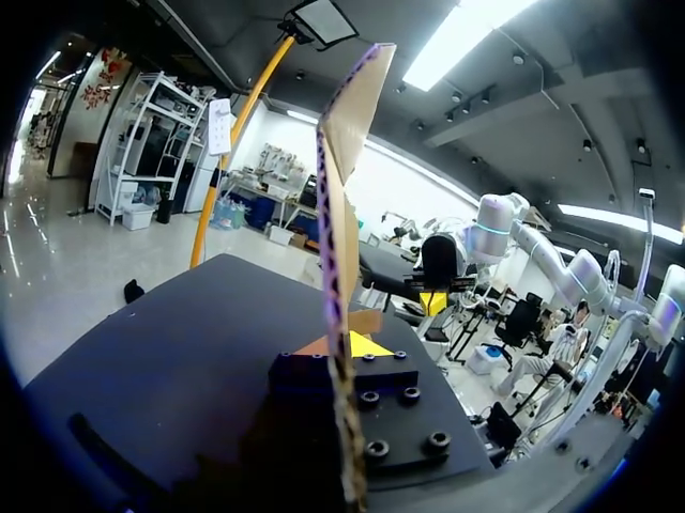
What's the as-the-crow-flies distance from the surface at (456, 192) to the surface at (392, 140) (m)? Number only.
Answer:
1.86
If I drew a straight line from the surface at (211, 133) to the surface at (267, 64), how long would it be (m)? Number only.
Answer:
4.28
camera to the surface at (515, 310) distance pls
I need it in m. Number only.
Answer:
2.68
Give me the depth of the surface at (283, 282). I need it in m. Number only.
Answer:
0.66
